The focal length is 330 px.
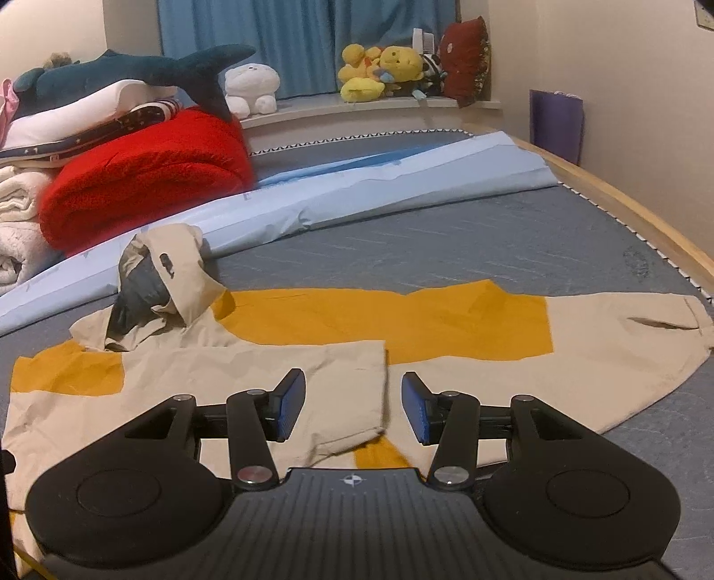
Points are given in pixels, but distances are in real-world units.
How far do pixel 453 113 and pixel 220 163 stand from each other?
37.96 inches

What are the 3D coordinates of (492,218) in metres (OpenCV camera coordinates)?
(0.272, -0.160, 0.600)

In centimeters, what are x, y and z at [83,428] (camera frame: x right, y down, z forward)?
(-32.9, 15.7, 28.2)

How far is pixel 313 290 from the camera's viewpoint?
1.487ft

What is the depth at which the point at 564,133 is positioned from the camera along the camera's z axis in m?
0.934

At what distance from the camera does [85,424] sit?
0.939 feet

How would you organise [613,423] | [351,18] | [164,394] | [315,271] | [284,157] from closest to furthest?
[613,423], [164,394], [315,271], [284,157], [351,18]

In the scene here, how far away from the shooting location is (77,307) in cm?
50.5

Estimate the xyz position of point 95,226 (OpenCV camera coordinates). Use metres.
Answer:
(-0.617, -0.176, 0.606)

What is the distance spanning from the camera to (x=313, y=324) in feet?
1.321

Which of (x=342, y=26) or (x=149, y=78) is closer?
(x=149, y=78)

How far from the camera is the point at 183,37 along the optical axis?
3.943ft

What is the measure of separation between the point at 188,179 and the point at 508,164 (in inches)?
29.24

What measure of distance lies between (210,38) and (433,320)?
1.896 m

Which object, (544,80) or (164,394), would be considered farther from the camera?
(544,80)

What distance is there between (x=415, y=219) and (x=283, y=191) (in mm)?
286

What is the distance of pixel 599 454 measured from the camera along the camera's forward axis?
0.053 metres

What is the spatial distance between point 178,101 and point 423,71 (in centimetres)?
95.0

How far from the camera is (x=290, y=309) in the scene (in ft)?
1.398

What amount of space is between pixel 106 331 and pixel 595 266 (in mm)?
759

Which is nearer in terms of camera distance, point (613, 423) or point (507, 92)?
point (613, 423)

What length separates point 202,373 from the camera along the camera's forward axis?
1.140ft

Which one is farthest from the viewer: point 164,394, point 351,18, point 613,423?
point 351,18
